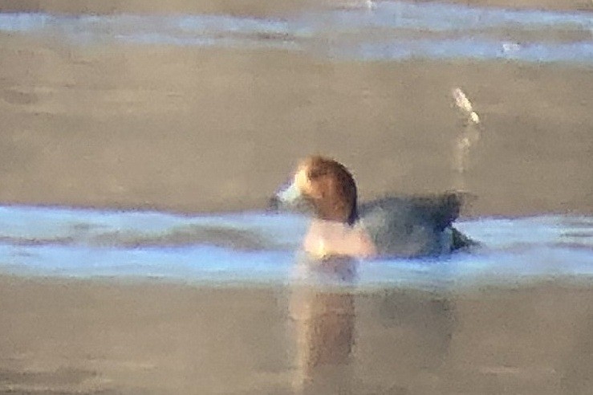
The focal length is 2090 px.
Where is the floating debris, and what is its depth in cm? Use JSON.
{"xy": [465, 104], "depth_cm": 397.1}
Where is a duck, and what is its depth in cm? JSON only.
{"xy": [367, 217], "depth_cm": 325.9}
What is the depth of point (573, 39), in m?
4.500
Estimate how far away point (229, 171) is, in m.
3.592
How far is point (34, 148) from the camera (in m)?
3.633
